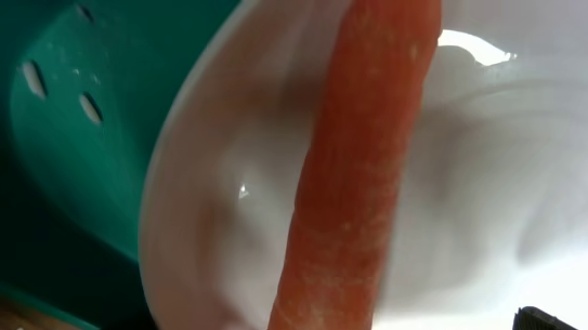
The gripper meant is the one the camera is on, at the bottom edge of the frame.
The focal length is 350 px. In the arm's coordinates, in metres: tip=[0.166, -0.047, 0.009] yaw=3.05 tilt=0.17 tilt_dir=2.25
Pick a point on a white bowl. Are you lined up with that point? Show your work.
White bowl: at (544, 221)
Spot straight below the gripper: (343, 320)
Gap right in the image ≈ 0.061 m
Gap up in the image ≈ 0.019 m
Image right, in the arm's axes = (cos(yaw), sin(yaw)) = (cos(3.05), sin(3.05)) = (-0.996, 0.091)
Image up, in the arm's axes = (-sin(yaw), cos(yaw)) = (-0.091, -0.996)
Move = gap right × image right + gap up × image up = 0.061 × (-0.996, 0.091) + 0.019 × (-0.091, -0.996) = (-0.062, -0.013) m
New position = tip + move = (0.166, -0.047) + (-0.062, -0.013) = (0.104, -0.060) m
Distance to move = √((-0.062)² + (-0.013)²) = 0.063 m
Lined up (within 0.02 m)? 0.063 ≥ 0.02, so no
